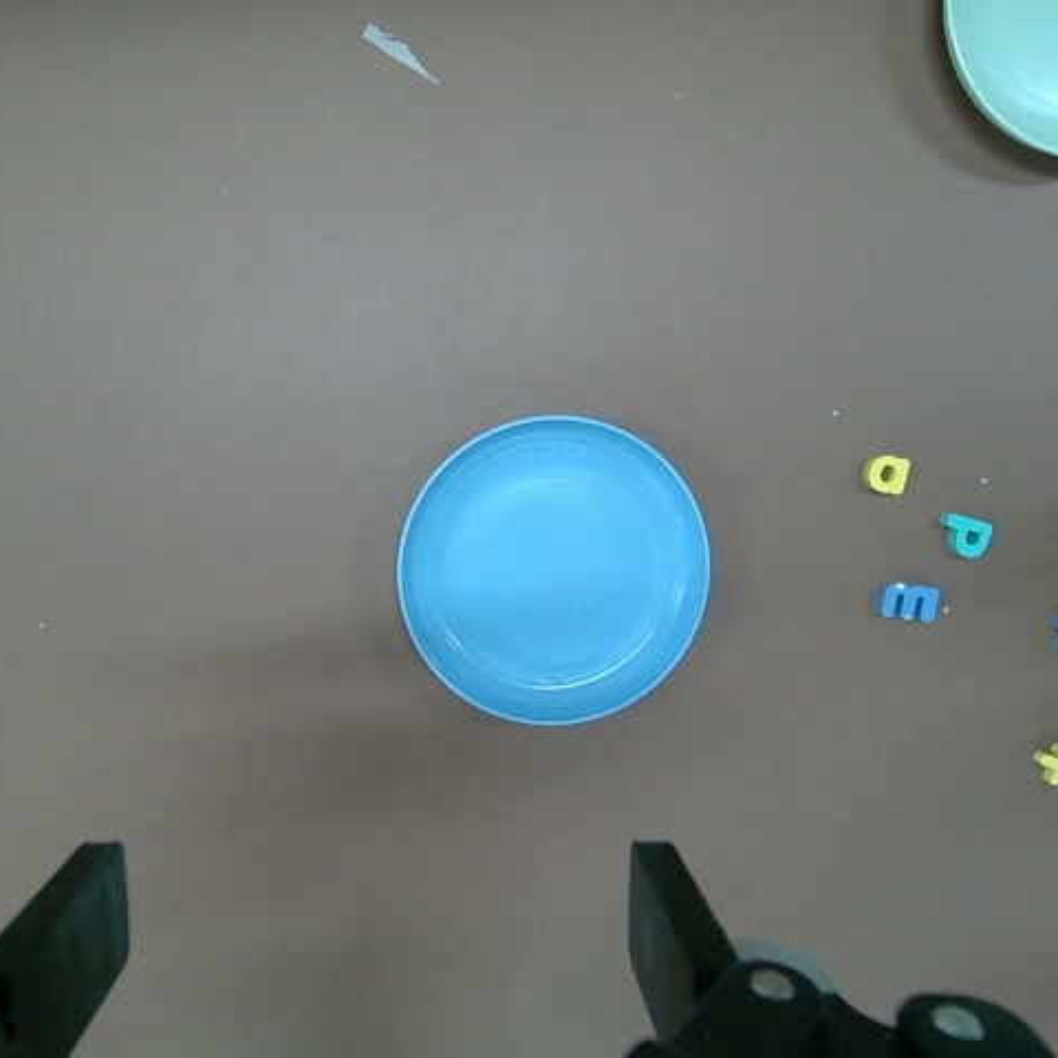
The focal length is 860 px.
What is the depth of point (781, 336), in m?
0.54
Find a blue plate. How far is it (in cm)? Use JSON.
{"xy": [552, 552], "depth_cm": 55.3}
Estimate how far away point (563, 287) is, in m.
0.54
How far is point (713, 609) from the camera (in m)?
0.56
